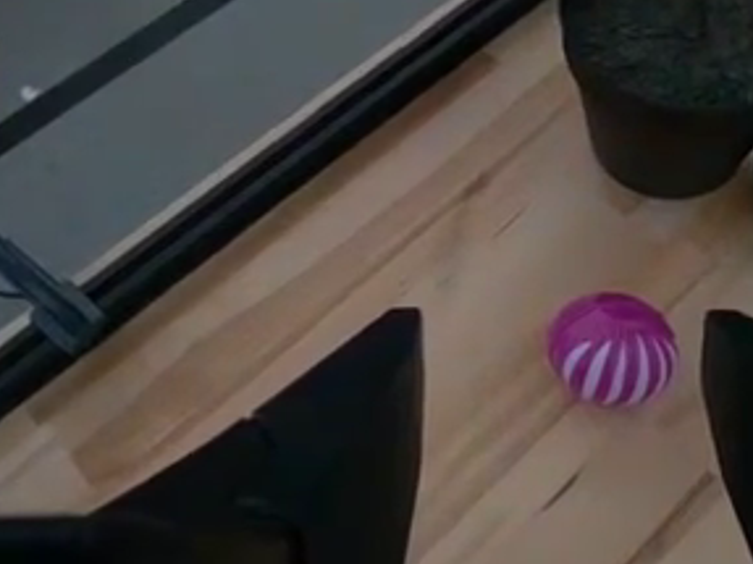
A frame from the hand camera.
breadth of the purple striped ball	2.0 in
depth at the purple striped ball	13.7 in
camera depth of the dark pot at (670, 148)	14.7 in
